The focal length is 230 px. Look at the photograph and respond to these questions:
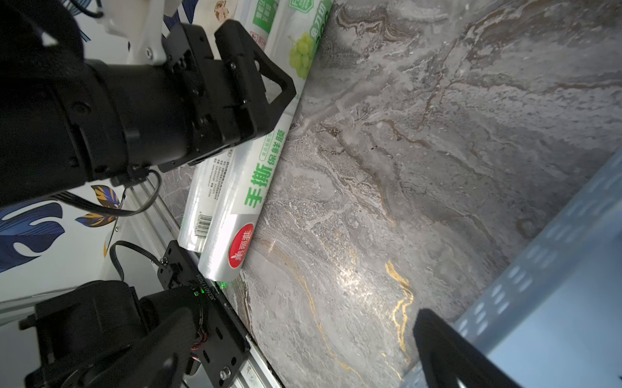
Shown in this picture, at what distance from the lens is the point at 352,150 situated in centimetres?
21.9

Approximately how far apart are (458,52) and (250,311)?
0.308m

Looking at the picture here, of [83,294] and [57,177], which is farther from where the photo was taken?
[83,294]

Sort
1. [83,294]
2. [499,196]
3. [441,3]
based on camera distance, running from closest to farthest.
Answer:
[499,196], [441,3], [83,294]

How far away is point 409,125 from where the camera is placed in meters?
0.195

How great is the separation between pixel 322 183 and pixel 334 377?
169mm

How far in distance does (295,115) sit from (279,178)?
0.220ft

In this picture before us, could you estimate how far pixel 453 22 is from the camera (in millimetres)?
183

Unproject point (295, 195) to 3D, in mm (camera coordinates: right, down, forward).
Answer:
(-17, 1, 248)

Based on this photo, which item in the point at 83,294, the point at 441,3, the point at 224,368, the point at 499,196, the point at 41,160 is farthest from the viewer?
the point at 224,368

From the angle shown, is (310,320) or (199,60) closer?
(199,60)

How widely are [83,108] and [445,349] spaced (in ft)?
0.601

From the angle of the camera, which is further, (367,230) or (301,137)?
(301,137)

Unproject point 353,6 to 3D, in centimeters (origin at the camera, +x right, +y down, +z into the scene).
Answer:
(4.2, -17.3, 22.8)

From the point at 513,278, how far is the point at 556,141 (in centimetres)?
8.6

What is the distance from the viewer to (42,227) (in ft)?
1.222

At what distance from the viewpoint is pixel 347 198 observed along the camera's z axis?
21.8 cm

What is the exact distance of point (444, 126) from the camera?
181 mm

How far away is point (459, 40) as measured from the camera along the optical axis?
18.0 cm

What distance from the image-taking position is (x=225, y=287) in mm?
295

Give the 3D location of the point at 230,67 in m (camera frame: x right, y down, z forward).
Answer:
(-0.053, -0.078, 0.153)

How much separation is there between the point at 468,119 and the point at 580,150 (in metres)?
0.063

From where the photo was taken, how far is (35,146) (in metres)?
0.100
